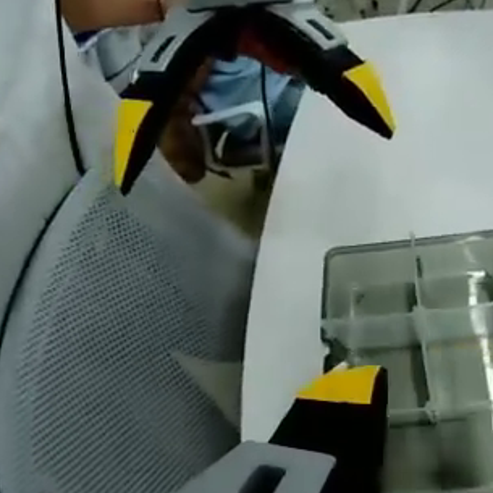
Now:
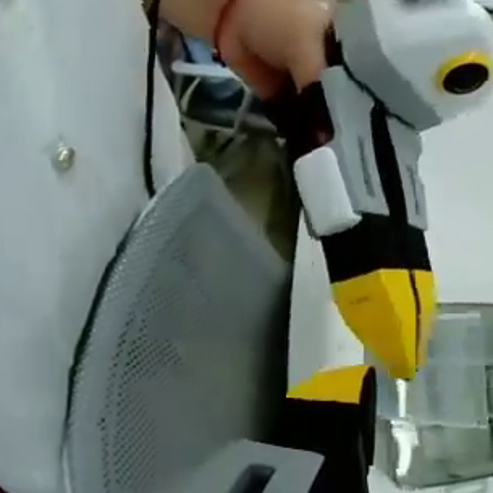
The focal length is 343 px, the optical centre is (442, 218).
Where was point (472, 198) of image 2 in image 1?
[476, 134]
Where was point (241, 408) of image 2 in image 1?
[190, 400]
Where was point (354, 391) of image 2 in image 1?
on the gripper
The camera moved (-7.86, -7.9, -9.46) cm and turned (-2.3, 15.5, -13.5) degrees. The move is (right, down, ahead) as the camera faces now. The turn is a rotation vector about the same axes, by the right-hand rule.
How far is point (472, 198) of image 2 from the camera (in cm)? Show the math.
Same point in image 1: (476, 134)
Lens distortion: small
Corrected for the turn = (476, 134) rotated by (2.3, -15.5, 13.5) degrees = (404, 119)
Parallax in y = 119 − 198 = -79 px
Pixels from centre = 119 − 218 = -99 px
Depth = (focal length × move down − pixels from centre × move ahead) ÷ parallax = (343 × (-7.9) − (-99) × (-9.46)) ÷ (-79) = (-2709.7 − 936.54) ÷ (-79) = -3646.24 ÷ (-79) = 46.2 cm
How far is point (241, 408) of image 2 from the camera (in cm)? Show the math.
Same point in image 1: (190, 400)
Lens distortion: too large to triangulate
Depth by eye ≈ 20.8 cm
